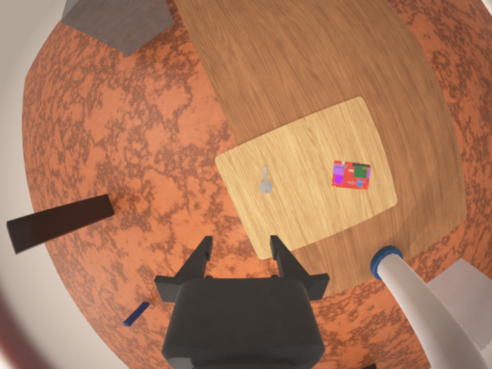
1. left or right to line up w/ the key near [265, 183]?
Right
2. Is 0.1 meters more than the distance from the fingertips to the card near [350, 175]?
Nope
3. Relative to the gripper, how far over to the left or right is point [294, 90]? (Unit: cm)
Right: 11.0 centimeters
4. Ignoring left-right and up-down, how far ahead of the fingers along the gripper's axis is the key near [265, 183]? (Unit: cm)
Roughly 23.6 centimeters
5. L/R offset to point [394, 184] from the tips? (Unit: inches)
Right: 13.4 inches
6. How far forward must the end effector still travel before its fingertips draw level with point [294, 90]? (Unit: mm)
Roughly 266 millimeters
